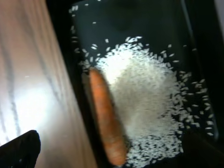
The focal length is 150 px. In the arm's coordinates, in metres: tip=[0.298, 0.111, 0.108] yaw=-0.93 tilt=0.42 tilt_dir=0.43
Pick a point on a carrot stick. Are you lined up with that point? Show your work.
Carrot stick: pixel (107, 126)
Spot straight below the gripper: (102, 108)
Gap right in the image ≈ 0.007 m
Gap up in the image ≈ -0.023 m
Image right, in the arm's axes = (cos(yaw), sin(yaw)) = (cos(-0.93), sin(-0.93)) = (0.598, -0.802)
Image up, in the arm's axes = (-sin(yaw), cos(yaw)) = (0.802, 0.598)
Move = gap right × image right + gap up × image up = 0.007 × (0.598, -0.802) + (-0.023) × (0.802, 0.598) = (-0.014, -0.019) m
Goal = tip + move = (0.298, 0.111) + (-0.014, -0.019) = (0.284, 0.092) m
Distance to move = √((-0.014)² + (-0.019)²) = 0.024 m
Lined up (within 0.02 m)? 0.024 ≥ 0.02, so no
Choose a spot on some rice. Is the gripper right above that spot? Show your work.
Rice: pixel (146, 102)
Spot straight below the gripper: (102, 108)
Gap right in the image ≈ 0.062 m
Gap up in the image ≈ 0.003 m
Image right, in the arm's axes = (cos(yaw), sin(yaw)) = (cos(-0.93), sin(-0.93)) = (0.598, -0.802)
Image up, in the arm's axes = (-sin(yaw), cos(yaw)) = (0.802, 0.598)
Move = gap right × image right + gap up × image up = 0.062 × (0.598, -0.802) + 0.003 × (0.802, 0.598) = (0.039, -0.048) m
Goal = tip + move = (0.298, 0.111) + (0.039, -0.048) = (0.337, 0.063) m
Distance to move = √(0.039² + (-0.048)²) = 0.062 m
Lined up (within 0.02 m)? 0.062 ≥ 0.02, so no
